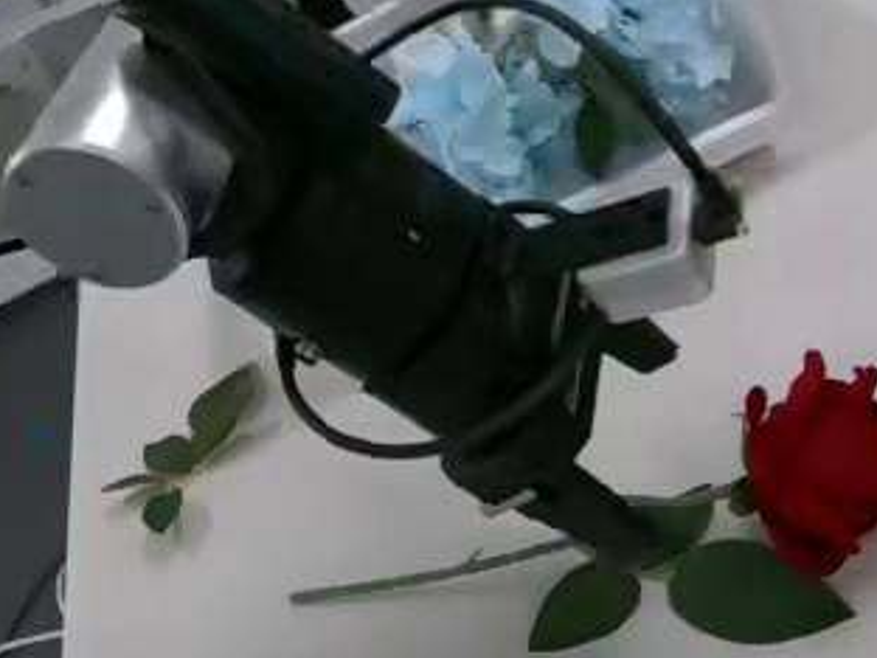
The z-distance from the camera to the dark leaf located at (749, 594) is 48 cm.
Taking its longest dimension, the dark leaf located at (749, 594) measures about 6 cm.
